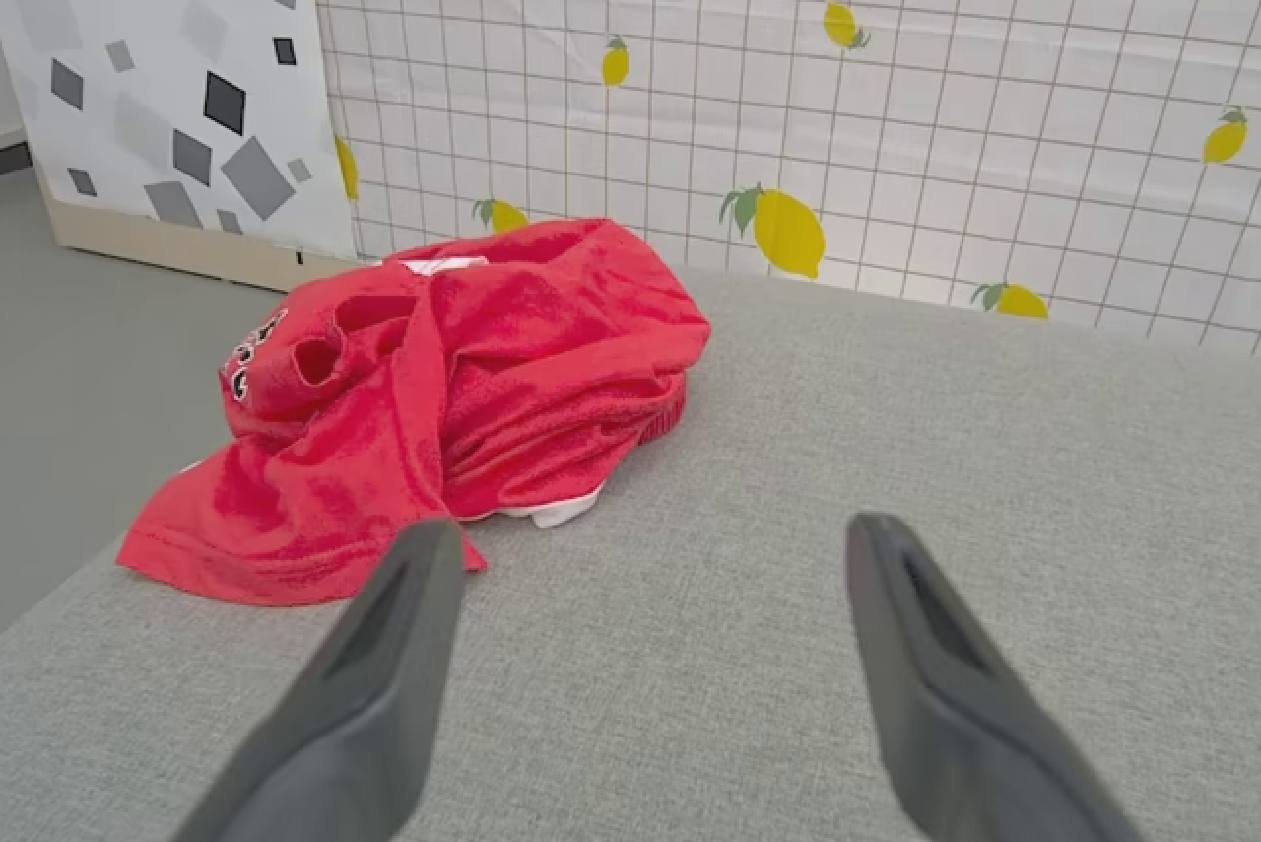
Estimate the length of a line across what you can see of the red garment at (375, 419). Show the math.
True span: about 23.2 cm
Opposite edges: (133, 525), (679, 288)
Span in the image = sqrt((679 - 133)^2 + (525 - 288)^2) = 595 px
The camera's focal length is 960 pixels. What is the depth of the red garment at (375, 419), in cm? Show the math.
Depth = focal length * true span / span in the image = 960 * 23.2 / 595 = 37.4 cm
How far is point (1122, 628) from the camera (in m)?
0.304
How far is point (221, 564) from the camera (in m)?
0.334
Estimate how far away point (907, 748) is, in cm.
8.5
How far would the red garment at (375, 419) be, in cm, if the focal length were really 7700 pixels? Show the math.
Depth = focal length * true span / span in the image = 7700 * 23.2 / 595 = 300.2 cm
